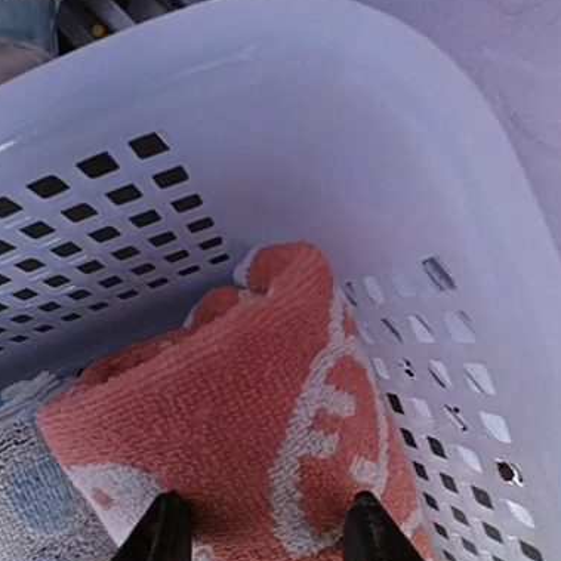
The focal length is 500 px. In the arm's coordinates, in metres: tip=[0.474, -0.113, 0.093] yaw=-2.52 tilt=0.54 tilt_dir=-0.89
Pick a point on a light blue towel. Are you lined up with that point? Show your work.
Light blue towel: pixel (15, 538)
Spot straight below the gripper: (265, 516)
Error right in the image ≈ -0.063 m
Error up in the image ≈ -0.016 m
Image right, in the arm's axes = (cos(yaw), sin(yaw)) = (cos(-2.52), sin(-2.52)) = (-0.813, -0.582)
Image up, in the arm's axes = (-sin(yaw), cos(yaw)) = (0.582, -0.813)
Move = error right * image right + error up * image up = -0.063 * (-0.813, -0.582) + (-0.016) * (0.582, -0.813) = (0.042, 0.050) m
Goal = tip + move = (0.474, -0.113) + (0.042, 0.050) = (0.516, -0.063) m
Length of the move = sqrt(0.042^2 + 0.050^2) = 0.065 m
Lined up (within 0.02 m)? 0.065 >= 0.02, so no
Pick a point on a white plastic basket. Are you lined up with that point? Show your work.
White plastic basket: pixel (54, 224)
Spot straight below the gripper: (265, 516)
Error right in the image ≈ -0.044 m
Error up in the image ≈ 0.060 m
Image right, in the arm's axes = (cos(yaw), sin(yaw)) = (cos(-2.52), sin(-2.52)) = (-0.813, -0.582)
Image up, in the arm's axes = (-sin(yaw), cos(yaw)) = (0.582, -0.813)
Move = error right * image right + error up * image up = -0.044 * (-0.813, -0.582) + 0.060 * (0.582, -0.813) = (0.071, -0.023) m
Goal = tip + move = (0.474, -0.113) + (0.071, -0.023) = (0.545, -0.136) m
Length of the move = sqrt(0.071^2 + (-0.023)^2) = 0.075 m
Lined up (within 0.02 m)? 0.075 >= 0.02, so no
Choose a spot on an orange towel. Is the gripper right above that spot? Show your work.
Orange towel: pixel (247, 412)
Spot straight below the gripper: (265, 516)
Error right in the image ≈ -0.003 m
Error up in the image ≈ 0.023 m
Image right, in the arm's axes = (cos(yaw), sin(yaw)) = (cos(-2.52), sin(-2.52)) = (-0.813, -0.582)
Image up, in the arm's axes = (-sin(yaw), cos(yaw)) = (0.582, -0.813)
Move = error right * image right + error up * image up = -0.003 * (-0.813, -0.582) + 0.023 * (0.582, -0.813) = (0.016, -0.017) m
Goal = tip + move = (0.474, -0.113) + (0.016, -0.017) = (0.490, -0.130) m
Length of the move = sqrt(0.016^2 + (-0.017)^2) = 0.023 m
Lined up (within 0.02 m)? 0.023 >= 0.02, so no
